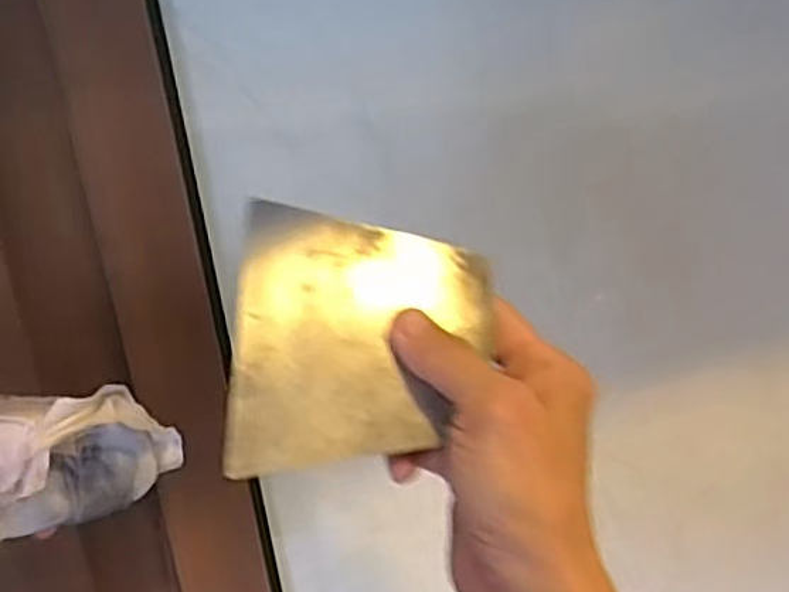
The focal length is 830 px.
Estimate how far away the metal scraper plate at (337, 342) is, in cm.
32.8
